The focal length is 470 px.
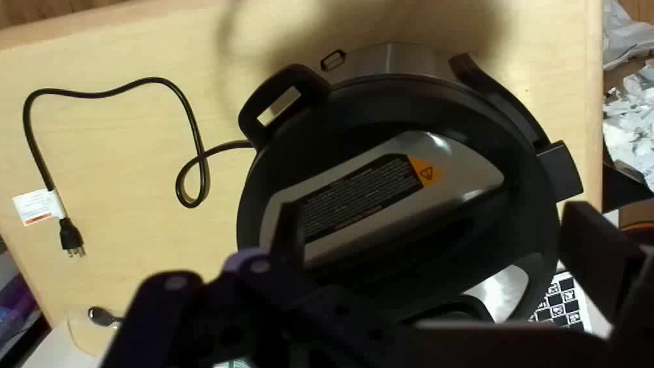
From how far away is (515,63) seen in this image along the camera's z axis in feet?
1.821

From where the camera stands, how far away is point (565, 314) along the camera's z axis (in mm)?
674

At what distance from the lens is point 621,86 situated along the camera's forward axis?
2.319ft

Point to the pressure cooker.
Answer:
(385, 177)

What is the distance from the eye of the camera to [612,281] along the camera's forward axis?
0.128m

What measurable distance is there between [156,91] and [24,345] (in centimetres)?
116.7

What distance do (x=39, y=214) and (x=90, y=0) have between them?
0.847 metres

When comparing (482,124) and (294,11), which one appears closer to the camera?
(482,124)

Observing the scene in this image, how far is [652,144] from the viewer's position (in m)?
0.713

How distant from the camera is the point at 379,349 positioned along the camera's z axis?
0.081 meters

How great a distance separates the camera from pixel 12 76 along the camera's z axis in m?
0.661

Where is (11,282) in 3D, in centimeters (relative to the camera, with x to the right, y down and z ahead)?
(-95.1, 29.7, 148.3)

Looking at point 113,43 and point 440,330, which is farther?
point 113,43

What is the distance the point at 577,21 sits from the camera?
0.526 meters

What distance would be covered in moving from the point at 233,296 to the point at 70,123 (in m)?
0.667

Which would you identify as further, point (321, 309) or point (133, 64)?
point (133, 64)

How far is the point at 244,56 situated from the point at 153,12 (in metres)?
0.123

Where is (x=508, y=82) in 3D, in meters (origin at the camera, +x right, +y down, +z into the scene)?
(0.221, -0.123, 0.565)

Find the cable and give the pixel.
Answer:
(153, 79)
